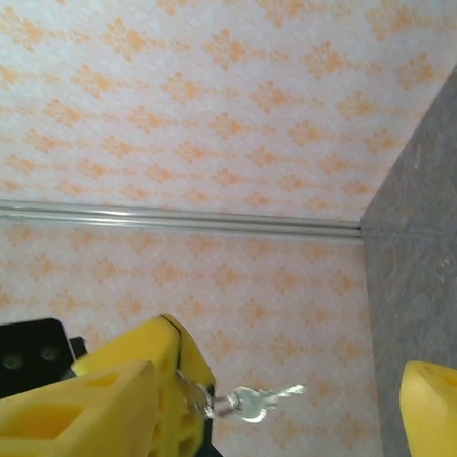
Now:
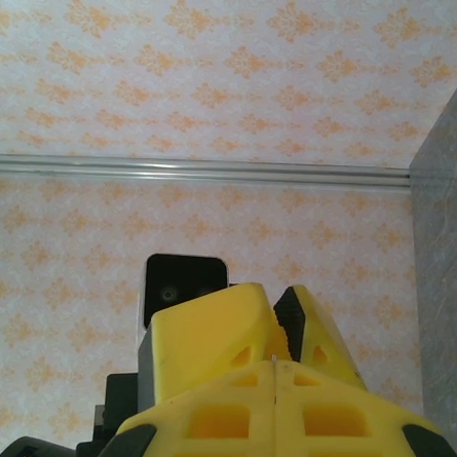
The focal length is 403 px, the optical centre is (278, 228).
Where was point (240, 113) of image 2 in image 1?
[215, 168]
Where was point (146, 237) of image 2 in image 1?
[115, 282]
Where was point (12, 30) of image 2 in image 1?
[17, 86]
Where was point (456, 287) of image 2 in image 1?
[406, 319]
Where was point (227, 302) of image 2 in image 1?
moved
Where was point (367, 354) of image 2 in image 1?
[327, 391]
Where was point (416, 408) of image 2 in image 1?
[373, 440]
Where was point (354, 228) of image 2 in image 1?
[313, 274]
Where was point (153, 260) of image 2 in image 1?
moved
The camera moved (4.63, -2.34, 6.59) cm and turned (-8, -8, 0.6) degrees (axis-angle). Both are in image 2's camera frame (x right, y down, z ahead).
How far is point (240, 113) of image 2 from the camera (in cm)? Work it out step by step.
Same point in image 1: (215, 168)
Lens distortion: small
With the camera's turn undone = (215, 168) rotated by (8, 8, -0.6) degrees = (270, 110)
Shift in x = 270 - 240 = 30 px
Pixels from centre = 270 - 278 = -8 px
Depth = (focal length * move right - pixels from centre * move ahead) / shift = (403 * 4.63 - (-8) * 6.59) / 30 = (1865.89 - (-52.72)) / 30 = 1918.61 / 30 = 64.0 cm
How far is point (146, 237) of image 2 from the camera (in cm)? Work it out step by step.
Same point in image 1: (115, 282)
Lens distortion: small
With the camera's turn undone = (115, 282) rotated by (8, 8, -0.6) degrees = (179, 226)
Shift in x = 179 - 146 = 33 px
Pixels from centre = 179 - 278 = -99 px
Depth = (focal length * move right - pixels from centre * move ahead) / shift = (403 * 4.63 - (-99) * 6.59) / 33 = (1865.89 - (-652.41)) / 33 = 2518.3 / 33 = 76.3 cm
